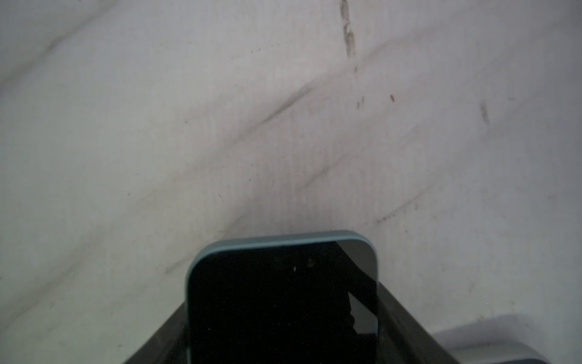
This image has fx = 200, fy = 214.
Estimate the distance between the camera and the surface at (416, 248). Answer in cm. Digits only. 9.9
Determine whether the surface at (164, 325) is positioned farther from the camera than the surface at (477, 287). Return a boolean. False
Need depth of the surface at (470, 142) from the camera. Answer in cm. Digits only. 10.0
